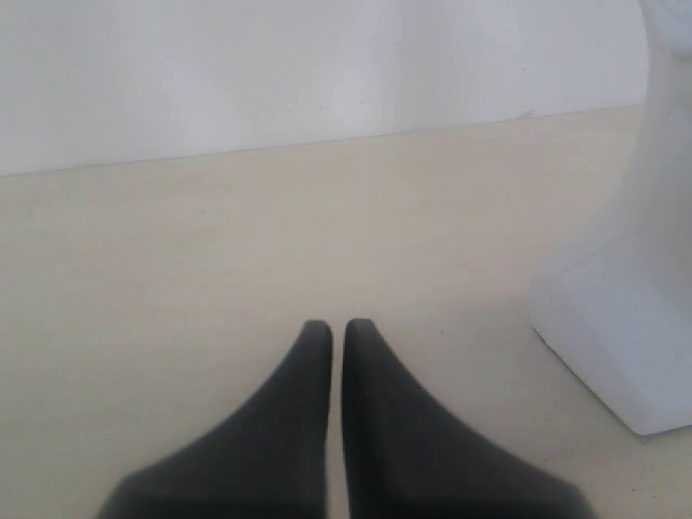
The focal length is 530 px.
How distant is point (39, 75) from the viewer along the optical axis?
0.555 m

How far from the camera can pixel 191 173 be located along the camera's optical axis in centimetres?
57.1

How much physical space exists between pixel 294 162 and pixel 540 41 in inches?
12.70

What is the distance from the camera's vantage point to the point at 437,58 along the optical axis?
0.616 meters

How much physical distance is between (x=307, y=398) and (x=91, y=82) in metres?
0.583

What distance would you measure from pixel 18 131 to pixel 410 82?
0.435 m

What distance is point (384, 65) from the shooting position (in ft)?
1.998

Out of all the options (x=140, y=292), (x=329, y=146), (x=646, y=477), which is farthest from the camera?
(x=329, y=146)

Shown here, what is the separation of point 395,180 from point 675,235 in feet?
0.967

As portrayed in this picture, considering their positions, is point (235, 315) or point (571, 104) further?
point (571, 104)

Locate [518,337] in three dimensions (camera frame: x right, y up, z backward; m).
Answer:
(0.101, -0.059, -0.310)

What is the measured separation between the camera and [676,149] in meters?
0.236

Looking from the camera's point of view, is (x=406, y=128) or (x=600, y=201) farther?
(x=406, y=128)

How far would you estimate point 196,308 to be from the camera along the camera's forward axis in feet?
1.182

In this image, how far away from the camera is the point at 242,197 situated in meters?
0.510

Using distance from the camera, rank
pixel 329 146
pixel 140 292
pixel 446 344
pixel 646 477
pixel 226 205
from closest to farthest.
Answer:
pixel 646 477, pixel 446 344, pixel 140 292, pixel 226 205, pixel 329 146

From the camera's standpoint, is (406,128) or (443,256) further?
(406,128)

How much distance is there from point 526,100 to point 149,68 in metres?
0.440

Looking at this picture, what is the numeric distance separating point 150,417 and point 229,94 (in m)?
0.404

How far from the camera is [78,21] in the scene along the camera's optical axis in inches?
21.13

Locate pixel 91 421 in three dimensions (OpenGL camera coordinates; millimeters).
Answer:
(-134, -98, -285)

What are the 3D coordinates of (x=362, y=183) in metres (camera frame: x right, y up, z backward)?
(0.018, 0.051, -0.515)

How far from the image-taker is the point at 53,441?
0.275 metres
